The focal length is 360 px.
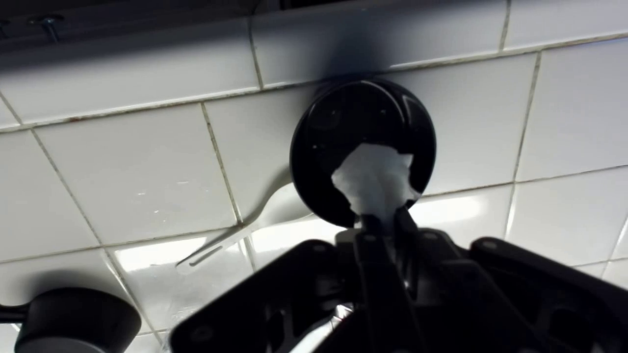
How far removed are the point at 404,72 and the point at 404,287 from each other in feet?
0.569

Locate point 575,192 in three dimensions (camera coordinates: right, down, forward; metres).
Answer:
(0.214, 0.011, 0.297)

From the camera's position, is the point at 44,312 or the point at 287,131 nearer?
the point at 287,131

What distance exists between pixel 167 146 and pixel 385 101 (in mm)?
152

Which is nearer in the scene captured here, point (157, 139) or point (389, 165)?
point (389, 165)

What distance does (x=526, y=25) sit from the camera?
22.1 cm

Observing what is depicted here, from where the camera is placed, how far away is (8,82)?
21.7 centimetres

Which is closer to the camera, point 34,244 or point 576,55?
point 576,55

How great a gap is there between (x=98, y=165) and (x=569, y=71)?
0.327 m

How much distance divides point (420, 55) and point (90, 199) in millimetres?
254

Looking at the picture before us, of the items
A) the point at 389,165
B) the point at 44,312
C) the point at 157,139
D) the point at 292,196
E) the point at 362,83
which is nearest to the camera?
the point at 389,165

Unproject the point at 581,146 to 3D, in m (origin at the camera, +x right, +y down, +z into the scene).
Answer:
(0.201, -0.025, 0.273)

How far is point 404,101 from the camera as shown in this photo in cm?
21.8

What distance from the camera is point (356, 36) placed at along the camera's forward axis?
21.9cm

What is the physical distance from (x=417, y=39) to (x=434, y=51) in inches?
0.54

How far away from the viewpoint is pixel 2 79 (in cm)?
21.6

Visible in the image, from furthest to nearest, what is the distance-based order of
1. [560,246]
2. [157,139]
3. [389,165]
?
[560,246]
[157,139]
[389,165]

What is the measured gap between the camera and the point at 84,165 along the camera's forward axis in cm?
25.1

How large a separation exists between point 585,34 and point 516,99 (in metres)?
0.052

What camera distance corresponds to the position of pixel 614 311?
0.091m

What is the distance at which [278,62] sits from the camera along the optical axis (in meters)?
0.224

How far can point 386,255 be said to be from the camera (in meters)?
0.114

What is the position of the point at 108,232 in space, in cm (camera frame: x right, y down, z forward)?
(-16.3, 4.2, 28.3)
